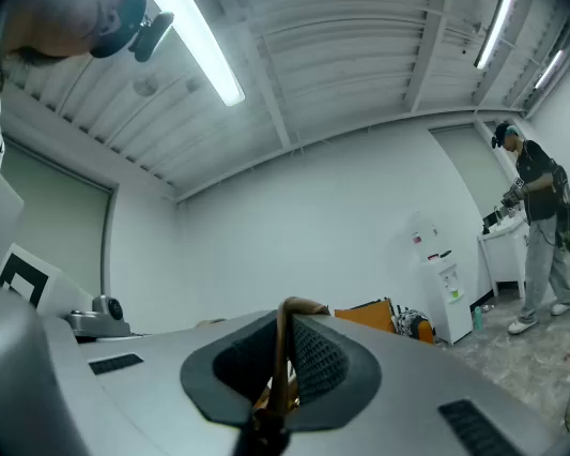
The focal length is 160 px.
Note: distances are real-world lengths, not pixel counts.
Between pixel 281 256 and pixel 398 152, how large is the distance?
7.025 ft

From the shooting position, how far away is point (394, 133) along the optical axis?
1.966m

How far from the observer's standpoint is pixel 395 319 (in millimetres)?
1165

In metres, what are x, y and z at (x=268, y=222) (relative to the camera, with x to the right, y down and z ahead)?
(-0.208, -0.076, 2.086)

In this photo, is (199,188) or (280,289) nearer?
(280,289)

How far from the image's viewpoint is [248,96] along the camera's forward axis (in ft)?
4.784

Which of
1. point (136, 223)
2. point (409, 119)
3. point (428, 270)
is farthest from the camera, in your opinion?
point (409, 119)

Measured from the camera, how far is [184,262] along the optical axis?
89.21 inches

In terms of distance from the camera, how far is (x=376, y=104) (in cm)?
183.2

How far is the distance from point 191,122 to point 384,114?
8.362 ft

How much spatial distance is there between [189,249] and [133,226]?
91.4 cm

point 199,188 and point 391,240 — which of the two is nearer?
point 391,240

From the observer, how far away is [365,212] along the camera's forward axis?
5.952 feet

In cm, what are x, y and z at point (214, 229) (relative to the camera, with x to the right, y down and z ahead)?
(-103.7, 2.2, 226.7)

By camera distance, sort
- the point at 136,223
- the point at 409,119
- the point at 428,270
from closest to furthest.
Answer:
the point at 428,270, the point at 136,223, the point at 409,119

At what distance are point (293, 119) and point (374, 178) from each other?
1.294m

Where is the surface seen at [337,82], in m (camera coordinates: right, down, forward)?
(0.615, -1.704, 1.487)

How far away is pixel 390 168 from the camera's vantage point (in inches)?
73.11

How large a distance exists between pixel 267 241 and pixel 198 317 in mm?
1520

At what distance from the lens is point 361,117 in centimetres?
190.5

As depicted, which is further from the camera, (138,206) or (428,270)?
(138,206)

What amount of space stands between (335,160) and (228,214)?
1.690m

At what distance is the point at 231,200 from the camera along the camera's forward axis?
2.316 m
